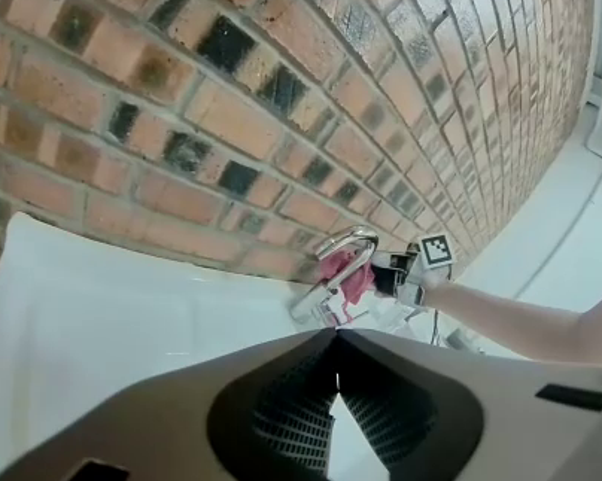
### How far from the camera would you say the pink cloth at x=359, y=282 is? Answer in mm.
around 435 mm

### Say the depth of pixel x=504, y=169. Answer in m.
around 0.590 m

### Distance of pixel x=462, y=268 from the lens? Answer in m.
around 1.268 m

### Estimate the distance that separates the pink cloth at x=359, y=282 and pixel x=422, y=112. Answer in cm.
around 34.2 cm

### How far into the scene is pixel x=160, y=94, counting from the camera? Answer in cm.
around 18.7 cm

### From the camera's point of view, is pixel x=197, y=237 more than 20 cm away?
yes

